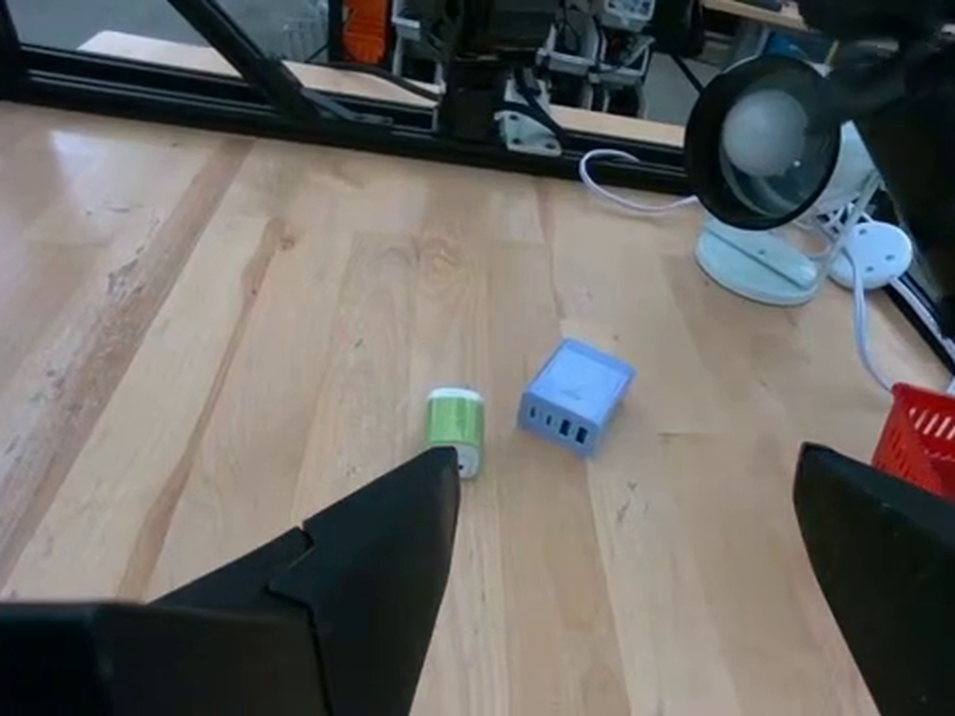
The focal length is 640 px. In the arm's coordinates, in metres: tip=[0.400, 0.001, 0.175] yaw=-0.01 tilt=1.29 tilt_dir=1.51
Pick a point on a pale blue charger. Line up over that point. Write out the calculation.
Pale blue charger: at (575, 398)
Where the gripper would land: below the picture
Gap right in the picture: about 0.019 m
Gap up in the picture: about 0.176 m
Picture right, in the arm's axes = (cos(yaw), sin(yaw)) = (cos(-0.01), sin(-0.01)) = (1.000, -0.010)
Picture up, in the arm's axes = (-sin(yaw), cos(yaw)) = (0.010, 1.000)
Move = gap right * picture right + gap up * picture up = 0.019 * (1.000, -0.010) + 0.176 * (0.010, 1.000) = (0.021, 0.176) m
Goal = tip + move = (0.400, 0.001) + (0.021, 0.176) = (0.421, 0.177) m
Length of the move = sqrt(0.021^2 + 0.176^2) = 0.177 m
Lined up before moving (within 0.02 m)? 0.177 >= 0.02, so no
